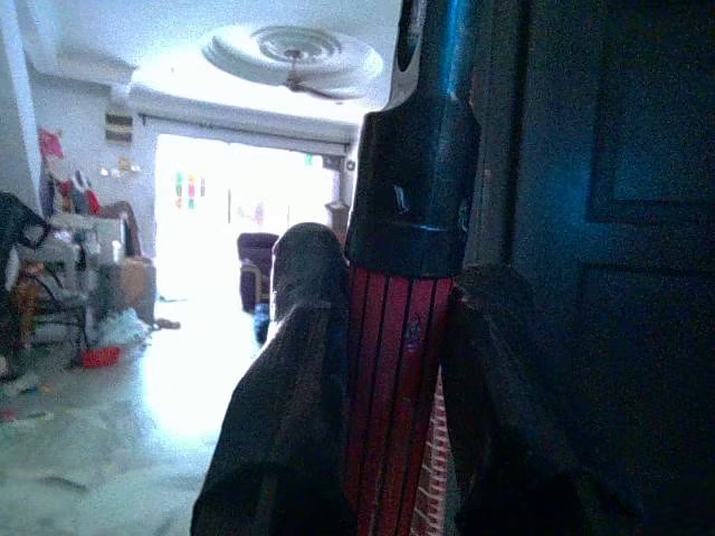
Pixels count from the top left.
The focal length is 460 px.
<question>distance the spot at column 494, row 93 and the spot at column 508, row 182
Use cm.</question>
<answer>14.2cm</answer>
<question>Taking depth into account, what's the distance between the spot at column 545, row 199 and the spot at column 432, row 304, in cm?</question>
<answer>73.1cm</answer>
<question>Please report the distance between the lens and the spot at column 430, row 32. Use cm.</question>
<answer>7.6cm</answer>
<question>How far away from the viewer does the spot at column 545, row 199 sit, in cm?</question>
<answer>74.7cm</answer>
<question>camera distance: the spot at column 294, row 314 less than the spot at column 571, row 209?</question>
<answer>Yes</answer>
